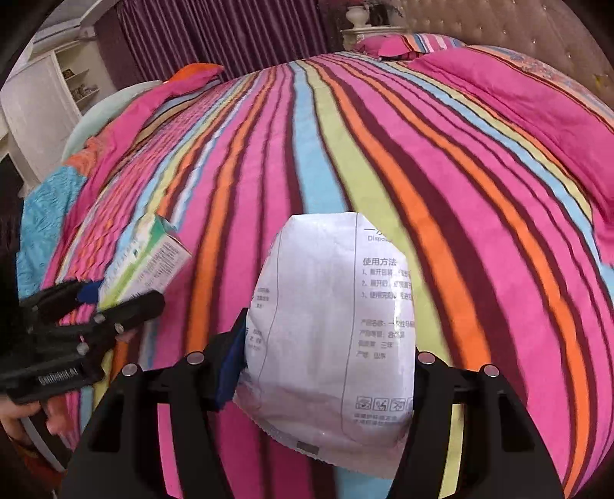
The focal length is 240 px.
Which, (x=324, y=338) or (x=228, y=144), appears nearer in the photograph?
(x=324, y=338)

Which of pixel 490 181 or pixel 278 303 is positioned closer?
pixel 278 303

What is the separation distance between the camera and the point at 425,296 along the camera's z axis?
5.19 inches

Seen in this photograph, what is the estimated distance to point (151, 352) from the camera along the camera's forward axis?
0.491 ft

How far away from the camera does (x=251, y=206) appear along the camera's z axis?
22.0 cm

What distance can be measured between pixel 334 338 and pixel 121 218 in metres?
0.416

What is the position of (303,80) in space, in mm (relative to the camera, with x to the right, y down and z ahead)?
(-24, -475, 524)

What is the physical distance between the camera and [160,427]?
0.109 meters

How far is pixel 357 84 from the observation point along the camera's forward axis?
0.408 m

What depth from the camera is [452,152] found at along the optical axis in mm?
206

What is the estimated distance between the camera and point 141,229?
0.141m

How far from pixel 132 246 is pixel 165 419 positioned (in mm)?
130

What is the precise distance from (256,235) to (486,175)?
0.751ft

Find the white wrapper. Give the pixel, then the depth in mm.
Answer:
(334,326), 76 mm

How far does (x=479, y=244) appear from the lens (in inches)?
5.53

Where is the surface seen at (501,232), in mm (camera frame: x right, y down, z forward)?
(148, -16, 140)

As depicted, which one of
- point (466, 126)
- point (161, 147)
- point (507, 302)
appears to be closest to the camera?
point (507, 302)

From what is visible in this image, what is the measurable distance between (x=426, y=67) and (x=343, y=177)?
542mm
